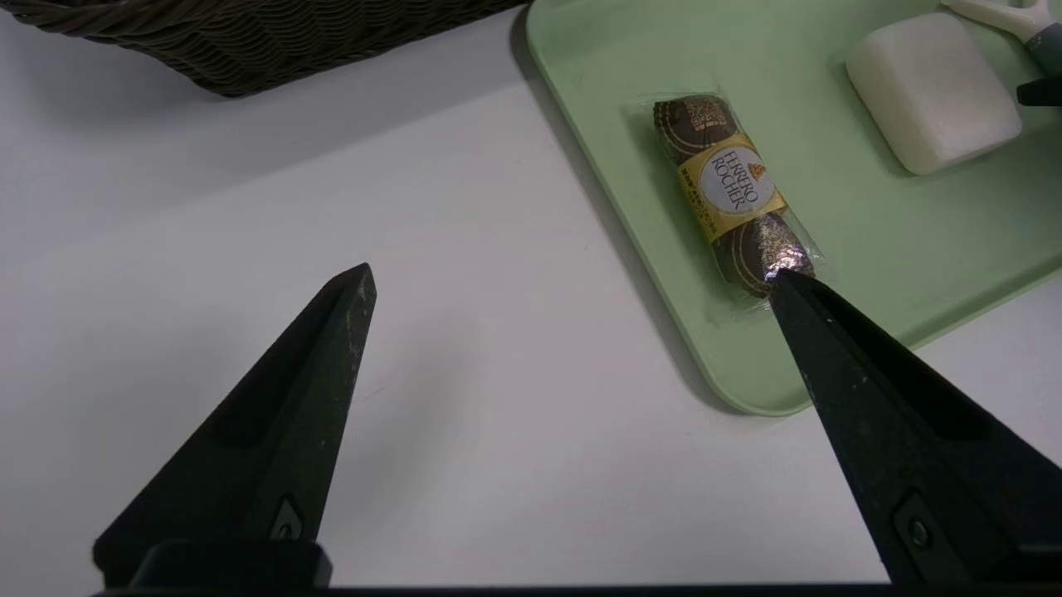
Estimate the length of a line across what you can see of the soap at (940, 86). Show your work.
Physical span ~ 6.7 cm
Opposite edges: (878, 125), (985, 59)
Apparent span = sqrt((985 - 878)**2 + (125 - 59)**2) = 126 px
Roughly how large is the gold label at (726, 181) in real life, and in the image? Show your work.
Physical span ~ 4.1 cm
Opposite edges: (711, 148), (746, 222)
Apparent span = sqrt((746 - 711)**2 + (222 - 148)**2) = 82 px
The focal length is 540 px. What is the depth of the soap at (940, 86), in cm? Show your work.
Depth = focal length * physical span / apparent span = 540 * 6.7 / 126 = 28.7 cm
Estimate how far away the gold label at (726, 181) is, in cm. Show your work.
Depth = focal length * physical span / apparent span = 540 * 4.1 / 82 = 27.0 cm
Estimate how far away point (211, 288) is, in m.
0.260
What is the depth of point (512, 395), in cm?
25.8
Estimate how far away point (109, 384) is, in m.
0.245
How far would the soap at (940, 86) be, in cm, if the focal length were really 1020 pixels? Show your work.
Depth = focal length * physical span / apparent span = 1020 * 6.7 / 126 = 54.2 cm
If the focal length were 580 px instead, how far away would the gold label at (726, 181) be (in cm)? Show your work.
Depth = focal length * physical span / apparent span = 580 * 4.1 / 82 = 29.0 cm
